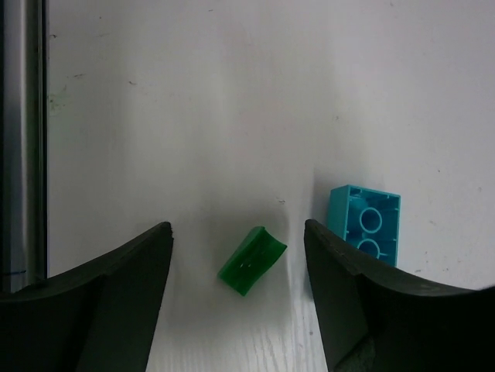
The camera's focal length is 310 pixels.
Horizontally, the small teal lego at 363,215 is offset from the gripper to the right.
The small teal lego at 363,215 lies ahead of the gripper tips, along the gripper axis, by 10 millimeters.
